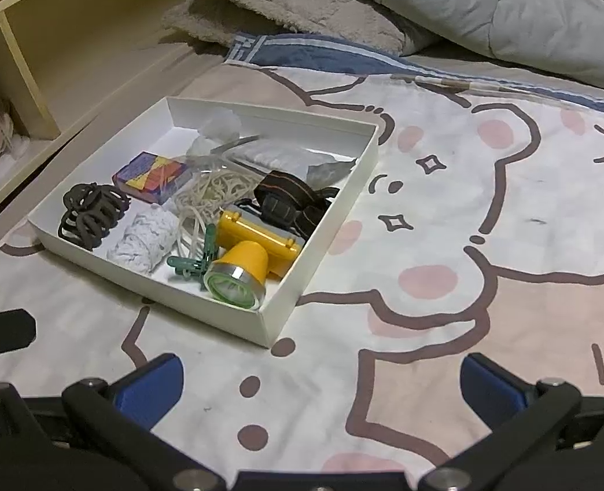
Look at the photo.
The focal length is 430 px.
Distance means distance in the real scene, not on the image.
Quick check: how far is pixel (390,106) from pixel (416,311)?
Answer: 32.2 centimeters
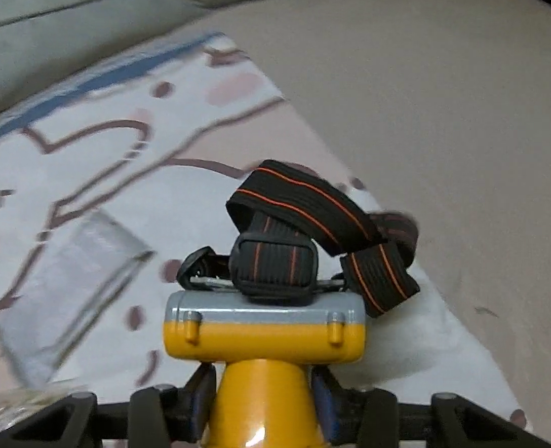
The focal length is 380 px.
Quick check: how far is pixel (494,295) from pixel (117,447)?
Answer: 29.4 centimeters
